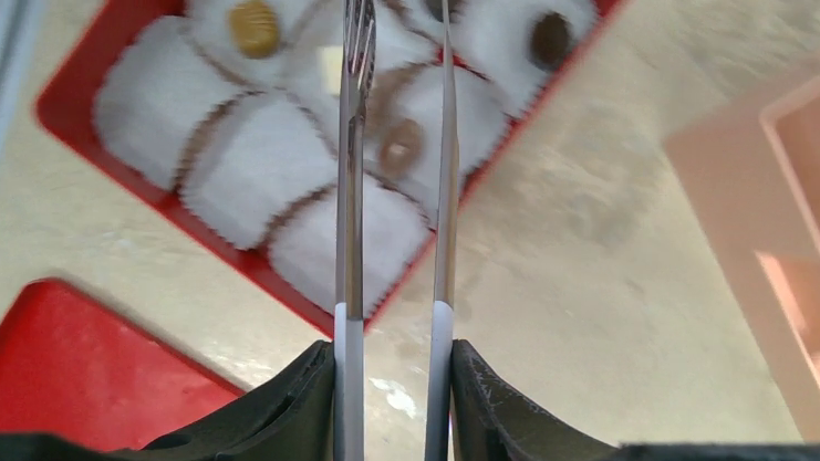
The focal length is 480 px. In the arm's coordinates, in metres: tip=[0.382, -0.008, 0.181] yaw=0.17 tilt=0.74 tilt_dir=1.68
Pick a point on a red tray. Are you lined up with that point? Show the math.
Red tray: at (65, 100)
Where the gripper would land if lowered straight down: (392, 289)
Offset right in the picture ≈ -0.167 m
Offset up in the picture ≈ 0.102 m
Picture right, in the arm's axes = (cos(yaw), sin(yaw)) = (cos(0.17), sin(0.17)) = (0.986, 0.169)
Picture up, in the arm's axes = (-sin(yaw), cos(yaw)) = (-0.169, 0.986)
Move = offset right × picture right + offset up × picture up = -0.167 × (0.986, 0.169) + 0.102 × (-0.169, 0.986) = (-0.182, 0.072) m
New position = tip + move = (0.382, -0.008) + (-0.182, 0.072) = (0.200, 0.064) m
Length of the move = √((-0.182)² + 0.072²) = 0.196 m
Lined up (within 0.02 m)? 0.196 ≥ 0.02, so no
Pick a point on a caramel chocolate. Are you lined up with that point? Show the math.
Caramel chocolate: at (401, 146)
Where the gripper would land if lowered straight down: (392, 289)
Offset right in the picture ≈ 0.005 m
Offset up in the picture ≈ 0.087 m
Picture right, in the arm's axes = (cos(yaw), sin(yaw)) = (cos(0.17), sin(0.17)) = (0.986, 0.169)
Picture up, in the arm's axes = (-sin(yaw), cos(yaw)) = (-0.169, 0.986)
Move = offset right × picture right + offset up × picture up = 0.005 × (0.986, 0.169) + 0.087 × (-0.169, 0.986) = (-0.010, 0.087) m
New position = tip + move = (0.382, -0.008) + (-0.010, 0.087) = (0.372, 0.079) m
Length of the move = √((-0.010)² + 0.087²) = 0.088 m
Lined up (within 0.02 m)? 0.088 ≥ 0.02, so no
